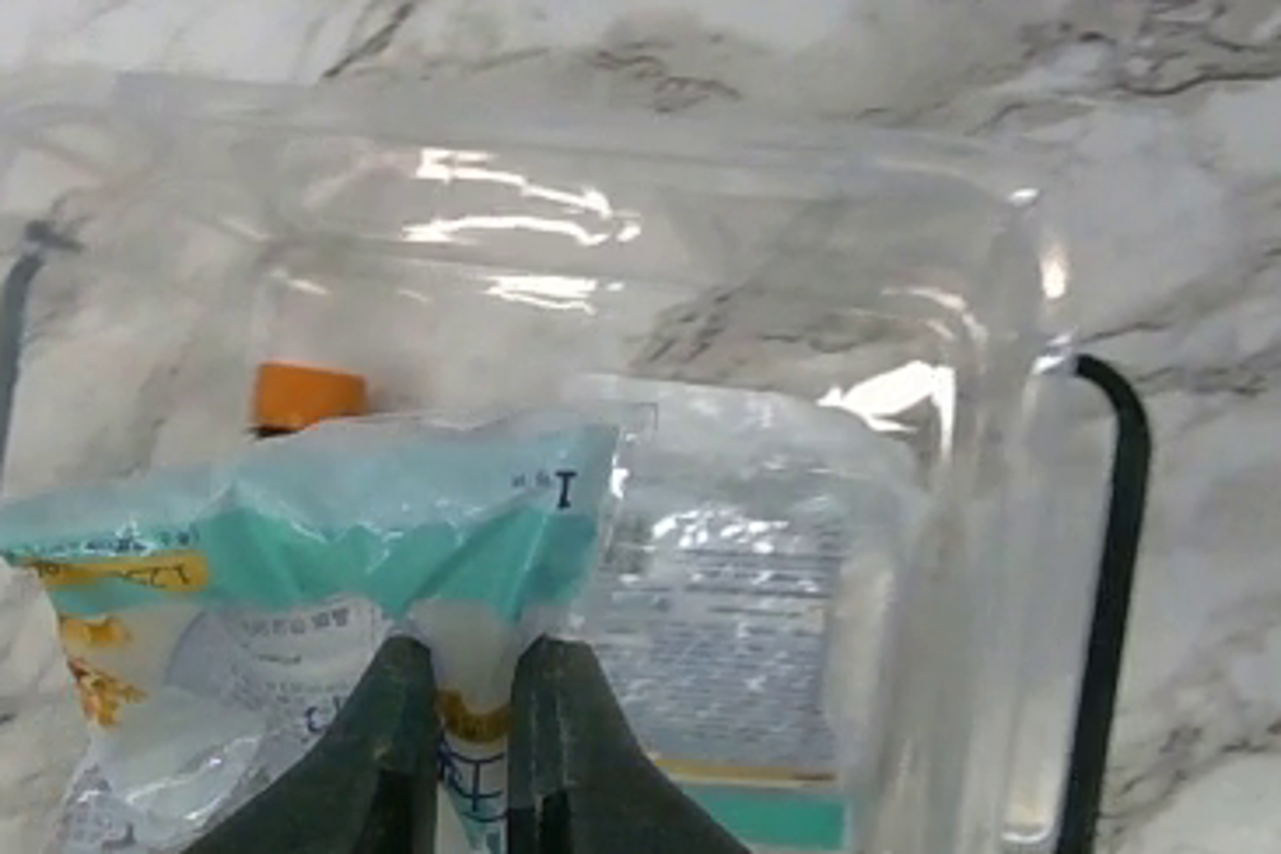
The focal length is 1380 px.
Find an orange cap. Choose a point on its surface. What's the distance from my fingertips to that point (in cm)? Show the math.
Where the fingertips would meet: at (485, 662), depth ≈ 14.9 cm
Orange cap: at (327, 390), depth ≈ 34.5 cm
Forward = object depth - fingertip depth = 34.5 - 14.9 = 19.6 cm
Right of the fingertips ≈ -4.9 cm
Down from the fingertips ≈ -4.4 cm
Total distance = √(forward² + right² + down²) = √(19.6² + (-4.9)² + (-4.4)²) = 20.7 cm
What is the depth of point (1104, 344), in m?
0.333
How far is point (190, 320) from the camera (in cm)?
39.1
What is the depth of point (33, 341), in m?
0.403
